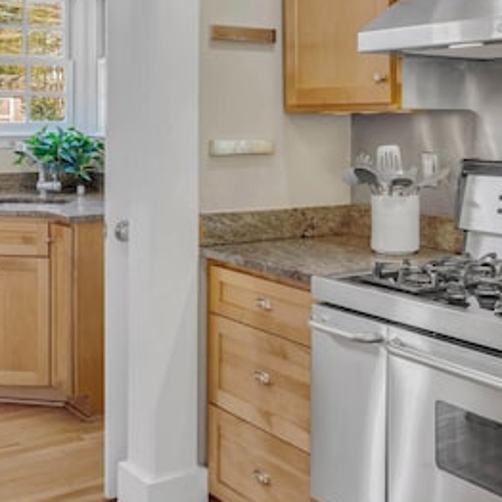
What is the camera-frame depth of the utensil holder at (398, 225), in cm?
274.2
